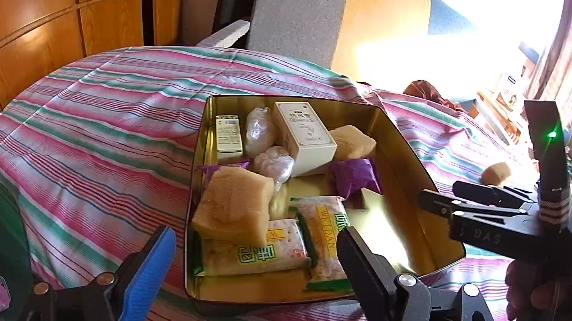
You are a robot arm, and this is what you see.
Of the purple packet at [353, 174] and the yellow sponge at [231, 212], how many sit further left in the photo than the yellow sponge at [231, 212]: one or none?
none
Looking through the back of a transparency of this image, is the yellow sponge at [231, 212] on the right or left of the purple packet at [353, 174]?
right
